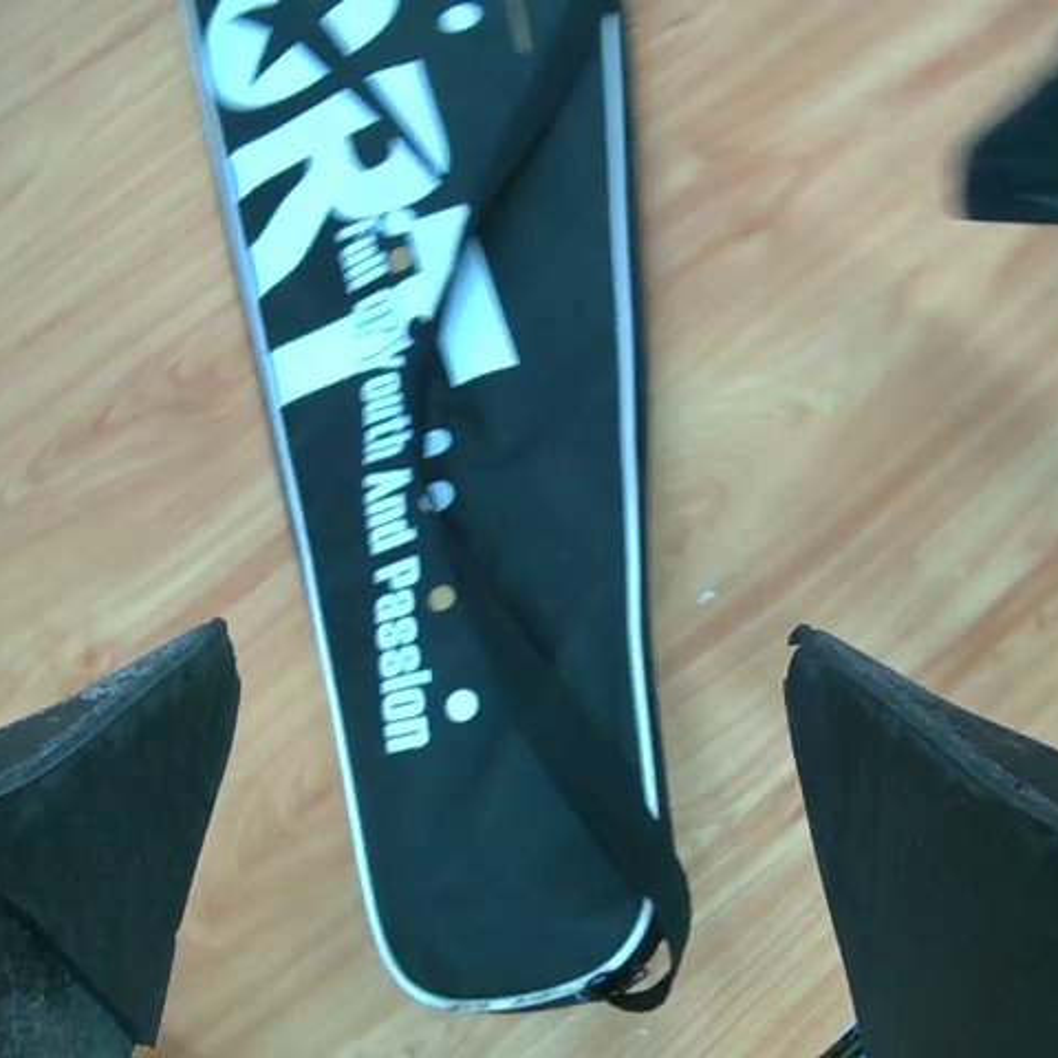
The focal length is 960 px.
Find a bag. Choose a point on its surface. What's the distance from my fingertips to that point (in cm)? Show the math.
Where the fingertips would meet: at (510, 650), depth ≈ 14.9 cm
Bag: at (415, 122), depth ≈ 41.9 cm
Forward = object depth - fingertip depth = 41.9 - 14.9 = 27.0 cm
Right of the fingertips ≈ -4.5 cm
Down from the fingertips ≈ -20.1 cm
Total distance = √(forward² + right² + down²) = √(27.0² + (-4.5)² + (-20.1)²) = 34.0 cm
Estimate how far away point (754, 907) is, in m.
0.32
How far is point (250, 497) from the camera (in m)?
0.41
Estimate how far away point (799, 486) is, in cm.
36.6
